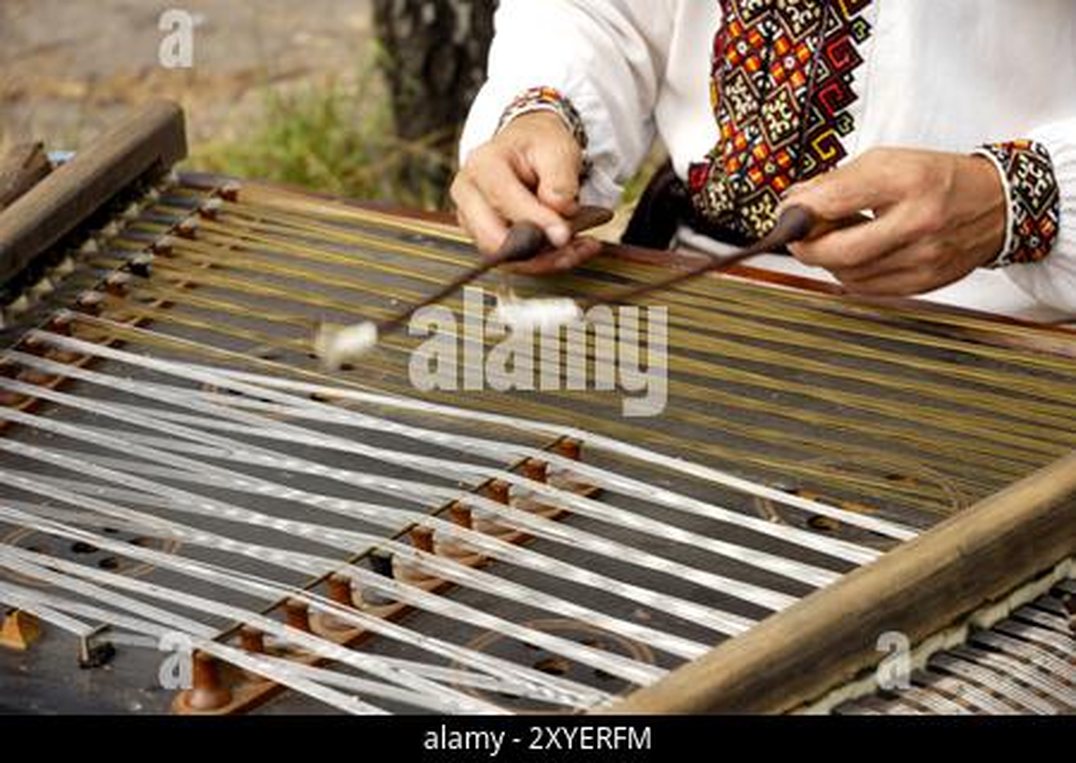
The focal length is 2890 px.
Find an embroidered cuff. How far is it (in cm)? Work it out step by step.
Pixel: (1026, 202)
Edge pixels: (1022, 142), (1034, 261)
Size in pixels = sqrt((1034 - 1022)**2 + (261 - 142)**2) = 120 px
Actual size ~ 7.5 cm
Distance from the camera = focal length * actual size / size in pixels = 2890 * 7.5 / 120 = 180.6 cm
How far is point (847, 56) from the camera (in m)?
1.930
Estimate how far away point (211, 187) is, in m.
1.950
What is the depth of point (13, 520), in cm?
158.4
